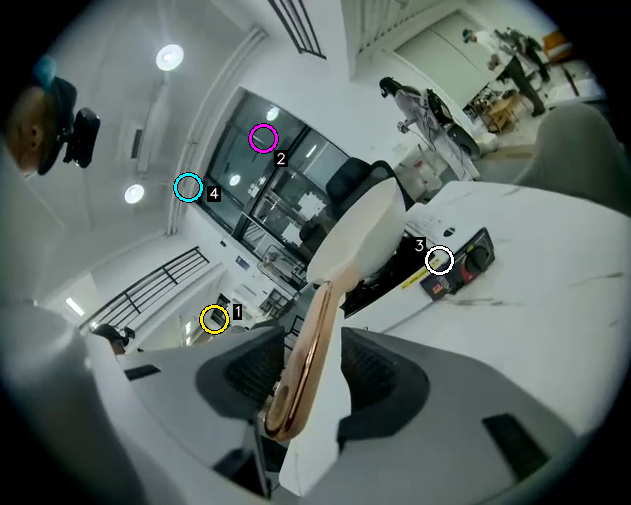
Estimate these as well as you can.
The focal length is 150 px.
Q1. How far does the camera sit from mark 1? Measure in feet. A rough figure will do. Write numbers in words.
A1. Seventeen feet.

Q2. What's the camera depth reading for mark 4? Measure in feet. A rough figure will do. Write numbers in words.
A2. Eleven feet.

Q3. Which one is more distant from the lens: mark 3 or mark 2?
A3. Mark 2.

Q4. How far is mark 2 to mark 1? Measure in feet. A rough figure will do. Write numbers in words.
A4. Twenty-one feet.

